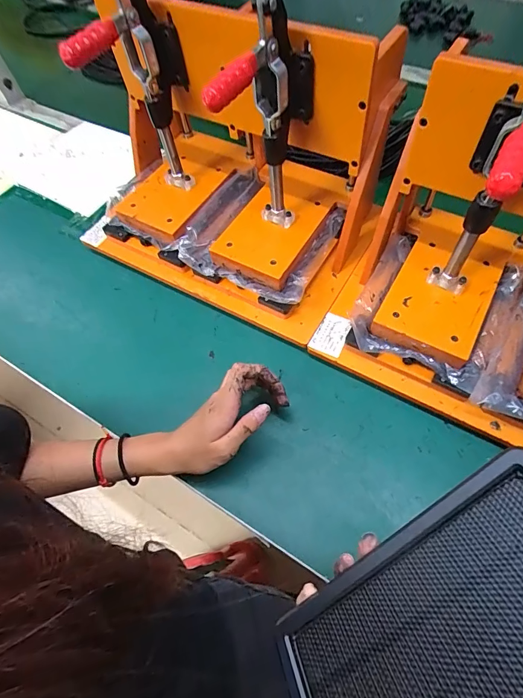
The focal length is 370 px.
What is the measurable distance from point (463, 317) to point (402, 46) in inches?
10.53

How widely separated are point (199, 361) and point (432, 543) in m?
0.365

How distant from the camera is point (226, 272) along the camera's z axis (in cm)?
47.8

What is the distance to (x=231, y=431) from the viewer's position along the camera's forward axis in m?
0.354

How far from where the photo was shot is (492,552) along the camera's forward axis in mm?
163

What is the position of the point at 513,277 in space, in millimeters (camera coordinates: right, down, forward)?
(287, -81, 414)

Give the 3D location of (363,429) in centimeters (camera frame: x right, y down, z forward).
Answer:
(11.3, 8.9, 40.8)

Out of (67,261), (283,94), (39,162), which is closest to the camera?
(283,94)

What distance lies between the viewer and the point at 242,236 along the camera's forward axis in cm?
49.2

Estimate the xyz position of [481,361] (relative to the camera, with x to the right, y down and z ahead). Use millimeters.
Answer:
(232, 13, 384)

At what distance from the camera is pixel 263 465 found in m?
0.407

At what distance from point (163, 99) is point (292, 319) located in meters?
0.288

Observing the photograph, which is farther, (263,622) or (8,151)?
(8,151)

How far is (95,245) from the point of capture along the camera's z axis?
0.574 meters

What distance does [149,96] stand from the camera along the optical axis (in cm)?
44.8

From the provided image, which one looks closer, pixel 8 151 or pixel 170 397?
pixel 170 397

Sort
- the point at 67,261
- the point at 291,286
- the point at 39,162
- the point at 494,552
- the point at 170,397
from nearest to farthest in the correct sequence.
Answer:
the point at 494,552
the point at 291,286
the point at 170,397
the point at 67,261
the point at 39,162

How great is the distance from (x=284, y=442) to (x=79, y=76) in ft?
3.488

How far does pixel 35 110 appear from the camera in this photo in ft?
2.650

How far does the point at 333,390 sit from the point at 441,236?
0.227 meters

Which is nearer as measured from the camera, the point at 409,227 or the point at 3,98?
the point at 409,227

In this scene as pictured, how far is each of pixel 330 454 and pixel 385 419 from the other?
0.240 feet

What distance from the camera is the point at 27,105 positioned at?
810 millimetres
